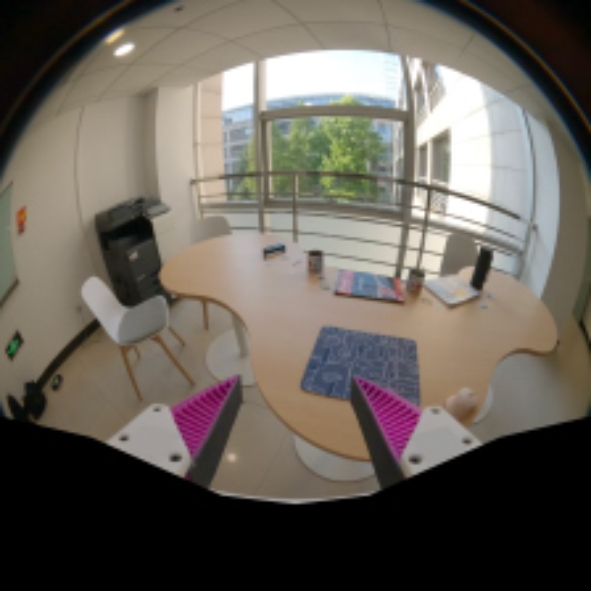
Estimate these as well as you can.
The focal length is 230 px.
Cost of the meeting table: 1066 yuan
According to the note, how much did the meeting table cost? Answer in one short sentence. The meeting table cost 1066 yuan.
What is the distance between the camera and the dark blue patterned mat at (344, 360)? ~58.8 cm.
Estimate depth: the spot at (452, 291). ~85.1 cm.
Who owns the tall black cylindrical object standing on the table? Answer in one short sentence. The photo can't tell who owns it.
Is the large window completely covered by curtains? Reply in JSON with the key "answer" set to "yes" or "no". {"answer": "no"}
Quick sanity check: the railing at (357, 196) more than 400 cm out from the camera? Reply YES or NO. NO.
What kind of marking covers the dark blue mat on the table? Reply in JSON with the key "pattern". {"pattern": "light lines"}
